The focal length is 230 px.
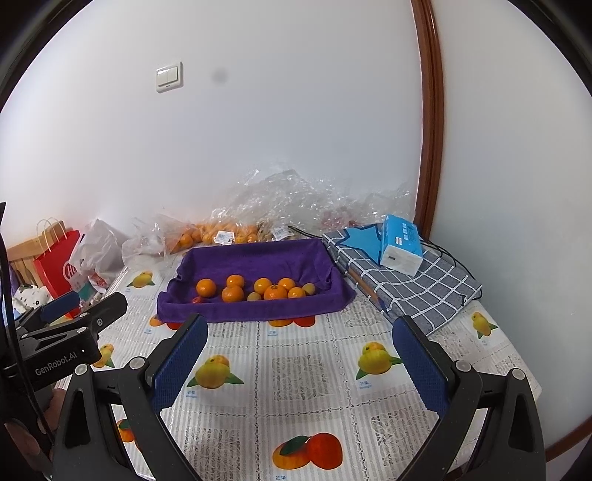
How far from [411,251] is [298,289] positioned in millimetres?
246

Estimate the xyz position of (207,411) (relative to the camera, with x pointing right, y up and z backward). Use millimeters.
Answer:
(-126, -216, -235)

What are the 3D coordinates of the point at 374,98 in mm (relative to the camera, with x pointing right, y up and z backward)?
(225, 462, -547)

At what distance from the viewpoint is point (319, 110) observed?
560 millimetres

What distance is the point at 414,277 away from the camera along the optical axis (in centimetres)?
45.8

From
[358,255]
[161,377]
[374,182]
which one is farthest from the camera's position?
[374,182]

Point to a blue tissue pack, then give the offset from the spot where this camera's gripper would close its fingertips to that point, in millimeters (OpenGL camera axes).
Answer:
[401, 244], offset (211, 54, -318)

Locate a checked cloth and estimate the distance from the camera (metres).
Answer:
[407, 281], 0.442 metres

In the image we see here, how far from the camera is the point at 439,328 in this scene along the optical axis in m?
0.34

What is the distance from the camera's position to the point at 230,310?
0.37 m

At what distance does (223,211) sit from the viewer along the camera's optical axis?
2.145 ft

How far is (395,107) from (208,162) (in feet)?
1.97

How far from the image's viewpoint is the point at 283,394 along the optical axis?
0.871 feet

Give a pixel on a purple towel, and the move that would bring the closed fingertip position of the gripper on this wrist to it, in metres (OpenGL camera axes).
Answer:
(255, 255), offset (-0.110, 0.029, -0.423)

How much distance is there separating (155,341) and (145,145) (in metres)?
0.58

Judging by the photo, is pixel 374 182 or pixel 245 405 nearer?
pixel 245 405

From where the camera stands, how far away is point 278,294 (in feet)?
1.30

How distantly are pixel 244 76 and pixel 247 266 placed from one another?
0.53 metres

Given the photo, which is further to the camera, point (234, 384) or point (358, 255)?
point (358, 255)

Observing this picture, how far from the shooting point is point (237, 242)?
1.932 ft
